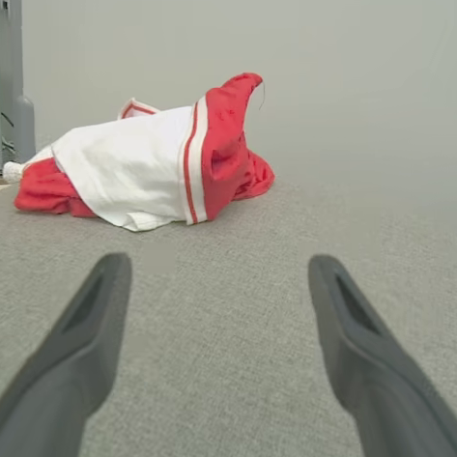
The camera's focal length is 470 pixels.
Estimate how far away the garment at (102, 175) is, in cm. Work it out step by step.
Physical span ~ 17.6 cm
Opposite edges: (18, 195), (245, 142)
Span in the image = sqrt((245 - 18)**2 + (195 - 142)**2) = 233 px
Distance = focal length * physical span / span in the image = 470 * 17.6 / 233 = 35.5 cm
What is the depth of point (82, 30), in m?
0.846
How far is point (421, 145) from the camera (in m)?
0.731
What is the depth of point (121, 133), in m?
0.368
